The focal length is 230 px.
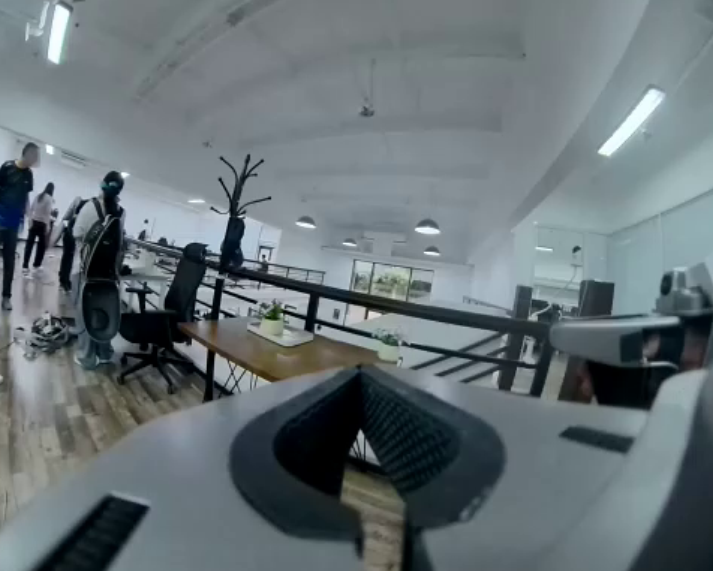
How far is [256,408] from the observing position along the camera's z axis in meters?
0.07

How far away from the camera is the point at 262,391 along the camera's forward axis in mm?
86

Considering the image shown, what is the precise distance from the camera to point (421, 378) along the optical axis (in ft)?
0.33

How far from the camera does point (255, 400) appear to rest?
78 millimetres

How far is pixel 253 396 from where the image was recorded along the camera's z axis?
0.08 meters
